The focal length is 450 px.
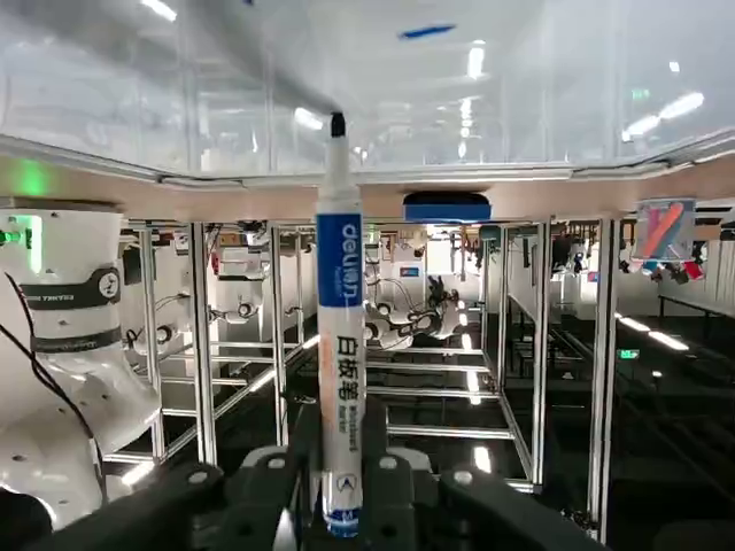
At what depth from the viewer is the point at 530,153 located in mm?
217

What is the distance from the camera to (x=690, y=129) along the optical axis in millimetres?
169

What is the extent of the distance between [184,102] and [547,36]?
3.95 inches

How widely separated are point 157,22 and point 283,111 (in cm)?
6.3

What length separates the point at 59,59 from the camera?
0.320ft

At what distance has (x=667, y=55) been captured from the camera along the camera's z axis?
100 millimetres

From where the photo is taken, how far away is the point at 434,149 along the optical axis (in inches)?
8.22

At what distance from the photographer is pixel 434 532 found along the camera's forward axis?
10.0cm

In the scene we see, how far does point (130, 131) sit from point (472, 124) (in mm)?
126

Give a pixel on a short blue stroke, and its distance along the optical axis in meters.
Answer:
[427, 30], 0.085 meters

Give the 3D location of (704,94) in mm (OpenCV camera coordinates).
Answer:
(97, -54, 128)

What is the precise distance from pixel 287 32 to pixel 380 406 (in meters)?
0.108

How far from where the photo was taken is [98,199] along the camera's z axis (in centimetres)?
61.0

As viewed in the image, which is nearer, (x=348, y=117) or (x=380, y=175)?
(x=348, y=117)

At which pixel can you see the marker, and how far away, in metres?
[339,346], 0.132 metres

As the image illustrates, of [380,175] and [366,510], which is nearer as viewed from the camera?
[366,510]

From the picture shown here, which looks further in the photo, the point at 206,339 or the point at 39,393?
the point at 206,339

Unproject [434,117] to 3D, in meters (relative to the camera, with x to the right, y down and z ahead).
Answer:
(0.022, -0.056, 0.152)

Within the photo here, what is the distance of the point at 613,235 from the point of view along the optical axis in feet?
3.729
